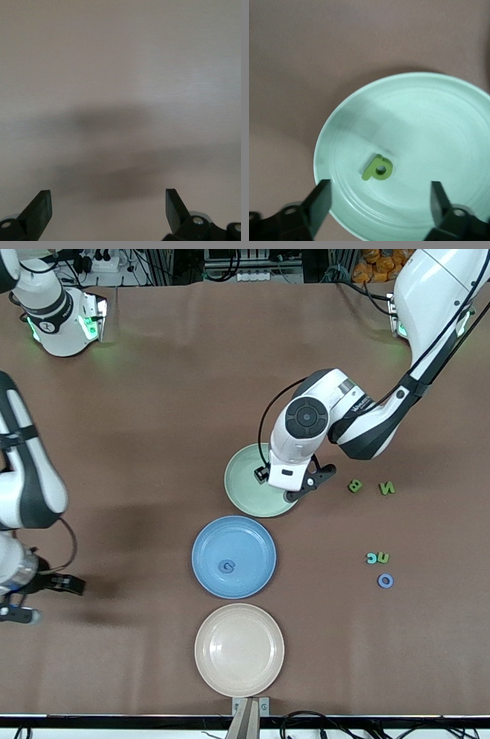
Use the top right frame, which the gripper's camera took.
Query: Euclidean distance, fingertips → the pale green plate at 476,125? (Unit: centimetres)
Result: 10.9
